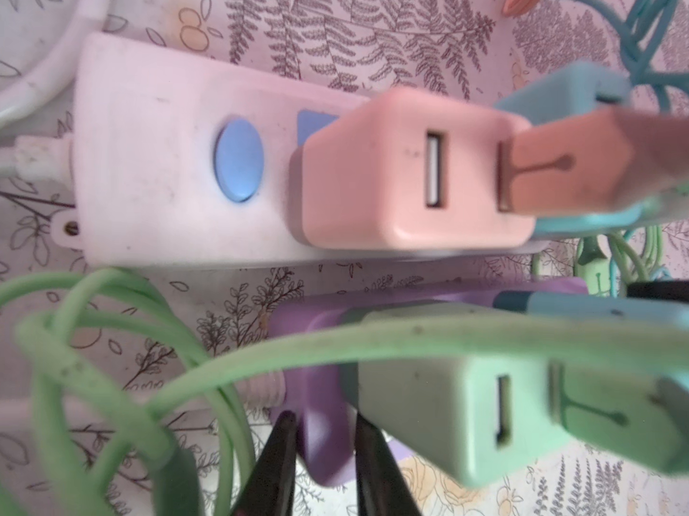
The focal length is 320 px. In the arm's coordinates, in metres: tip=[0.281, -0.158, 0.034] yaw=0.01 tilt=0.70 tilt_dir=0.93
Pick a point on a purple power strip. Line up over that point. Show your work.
Purple power strip: pixel (317, 402)
Where the gripper would land: (324, 430)
Error right in the picture: about -0.004 m
Error up in the picture: about 0.009 m
Picture right, in the arm's axes = (cos(yaw), sin(yaw)) = (cos(0.01), sin(0.01)) = (1.000, 0.010)
Picture up, in the arm's axes = (-sin(yaw), cos(yaw)) = (-0.010, 1.000)
Move = error right * picture right + error up * picture up = -0.004 * (1.000, 0.010) + 0.009 * (-0.010, 1.000) = (-0.004, 0.009) m
New position = tip + move = (0.281, -0.158) + (-0.004, 0.009) = (0.277, -0.149) m
Length of the move = sqrt((-0.004)^2 + 0.009^2) = 0.010 m
Lined up before moving (within 0.02 m)? 0.010 < 0.02, so yes
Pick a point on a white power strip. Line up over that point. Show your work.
White power strip: pixel (157, 101)
Where the gripper would land: (324, 430)
Error right in the picture: about -0.045 m
Error up in the picture: about 0.080 m
Picture right, in the arm's axes = (cos(yaw), sin(yaw)) = (cos(0.01), sin(0.01)) = (1.000, 0.010)
Picture up, in the arm's axes = (-sin(yaw), cos(yaw)) = (-0.010, 1.000)
Move = error right * picture right + error up * picture up = -0.045 * (1.000, 0.010) + 0.080 * (-0.010, 1.000) = (-0.046, 0.080) m
New position = tip + move = (0.281, -0.158) + (-0.046, 0.080) = (0.235, -0.078) m
Length of the move = sqrt((-0.046)^2 + 0.080^2) = 0.092 m
Lined up before moving (within 0.02 m)? 0.092 >= 0.02, so no
